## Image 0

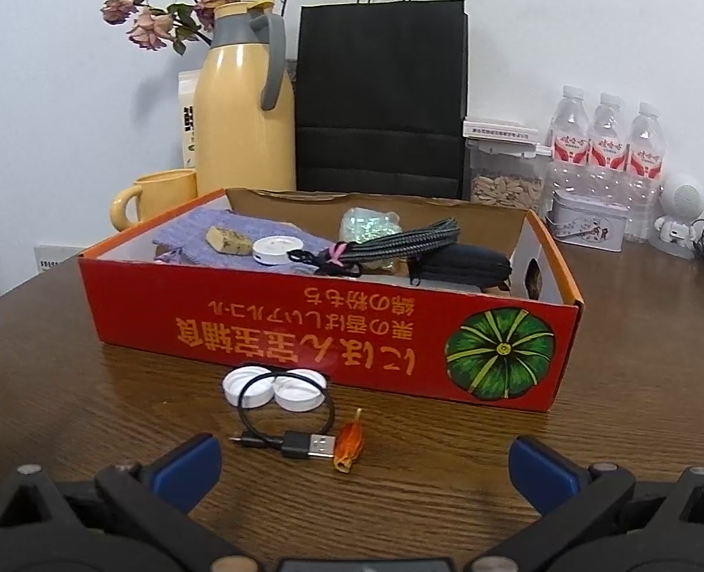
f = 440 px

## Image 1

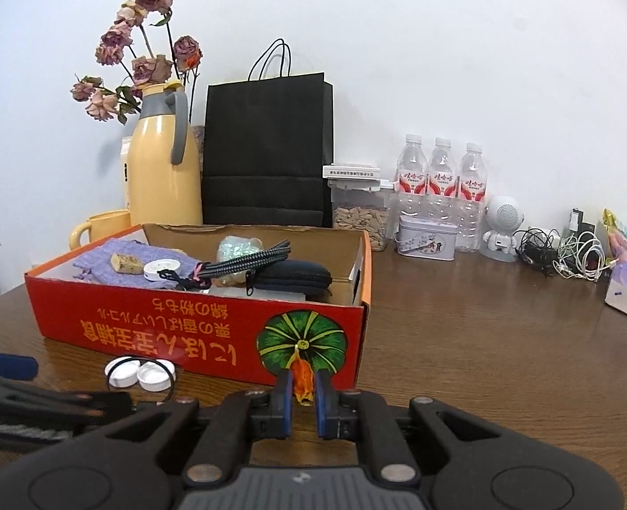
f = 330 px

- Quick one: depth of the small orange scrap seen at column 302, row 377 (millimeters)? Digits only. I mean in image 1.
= 139
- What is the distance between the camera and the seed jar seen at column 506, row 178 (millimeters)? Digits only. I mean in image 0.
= 570
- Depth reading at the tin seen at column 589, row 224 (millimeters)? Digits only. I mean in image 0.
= 544
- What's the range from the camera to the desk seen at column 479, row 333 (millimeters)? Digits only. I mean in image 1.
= 308
